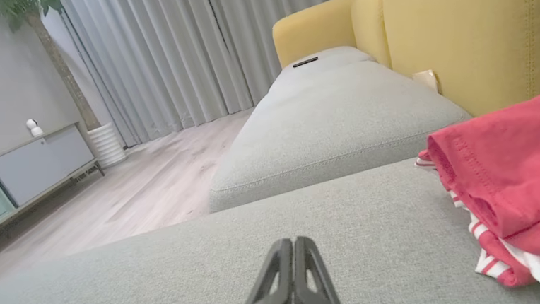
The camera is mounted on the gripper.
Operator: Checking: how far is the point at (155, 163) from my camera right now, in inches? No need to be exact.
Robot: 115 inches.
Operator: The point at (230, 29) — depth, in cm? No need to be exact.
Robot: 382 centimetres.
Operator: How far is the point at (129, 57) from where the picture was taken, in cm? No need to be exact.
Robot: 401 centimetres.
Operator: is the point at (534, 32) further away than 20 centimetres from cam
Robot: Yep.
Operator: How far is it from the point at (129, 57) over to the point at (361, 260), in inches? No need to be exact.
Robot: 165 inches.
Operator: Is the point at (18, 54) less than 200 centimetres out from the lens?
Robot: Nope.
